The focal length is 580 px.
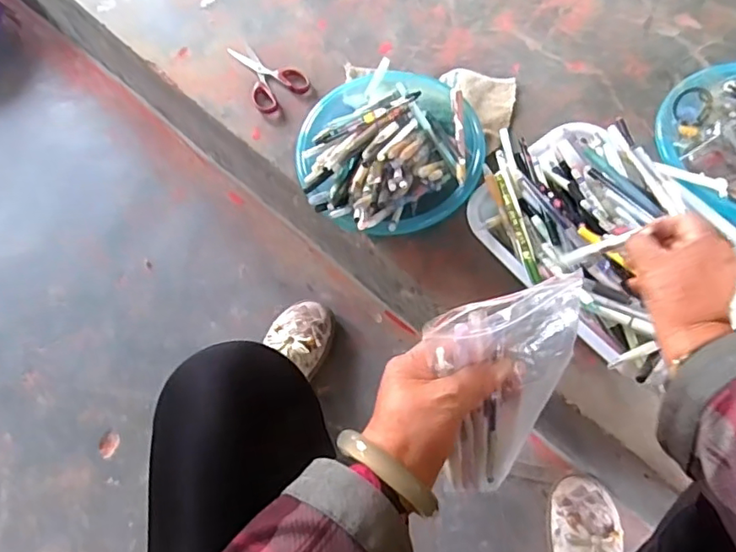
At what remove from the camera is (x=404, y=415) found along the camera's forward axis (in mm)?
349

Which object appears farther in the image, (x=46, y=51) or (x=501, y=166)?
(x=46, y=51)

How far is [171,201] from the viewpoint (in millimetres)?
987

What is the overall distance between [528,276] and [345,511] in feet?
1.250

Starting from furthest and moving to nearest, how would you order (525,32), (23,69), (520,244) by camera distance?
(23,69) > (525,32) > (520,244)

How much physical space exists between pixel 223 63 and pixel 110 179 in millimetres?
319

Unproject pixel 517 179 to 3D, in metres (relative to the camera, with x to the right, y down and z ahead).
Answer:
(0.172, -0.111, 0.660)

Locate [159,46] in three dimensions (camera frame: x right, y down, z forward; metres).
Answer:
(-0.324, -0.356, 0.889)

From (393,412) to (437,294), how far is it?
36.8 cm

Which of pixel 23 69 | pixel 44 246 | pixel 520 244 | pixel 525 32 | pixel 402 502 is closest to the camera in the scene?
pixel 402 502

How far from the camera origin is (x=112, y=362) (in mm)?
846

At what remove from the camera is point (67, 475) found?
794mm

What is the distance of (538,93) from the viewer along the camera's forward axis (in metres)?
0.815

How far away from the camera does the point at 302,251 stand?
926 mm

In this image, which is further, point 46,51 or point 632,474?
point 46,51

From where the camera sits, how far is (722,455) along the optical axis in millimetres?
354

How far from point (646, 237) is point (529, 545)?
467 mm

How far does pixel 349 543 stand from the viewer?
12.07 inches

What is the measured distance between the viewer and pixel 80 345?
0.860 metres

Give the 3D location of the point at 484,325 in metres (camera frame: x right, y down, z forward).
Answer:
(0.076, 0.032, 0.373)

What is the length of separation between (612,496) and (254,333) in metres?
0.545

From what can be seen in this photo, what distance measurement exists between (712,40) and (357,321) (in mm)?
659

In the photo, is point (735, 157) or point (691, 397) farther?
point (735, 157)
